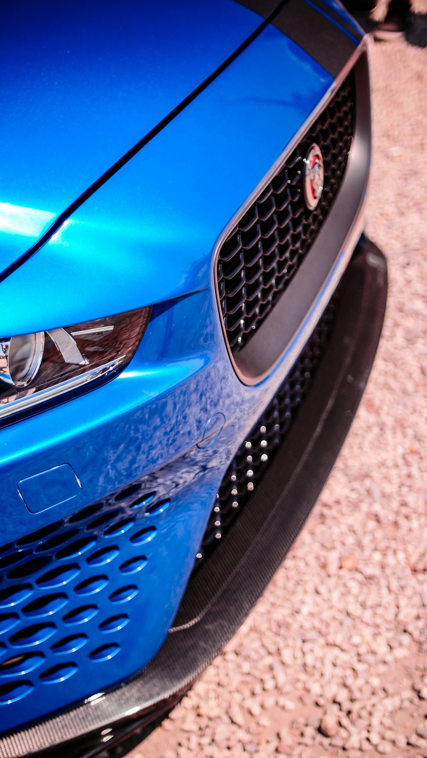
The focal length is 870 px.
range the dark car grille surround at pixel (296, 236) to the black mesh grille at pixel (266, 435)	296 mm.
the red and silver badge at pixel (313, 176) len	90 mm.
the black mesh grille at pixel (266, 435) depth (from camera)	1281 mm.
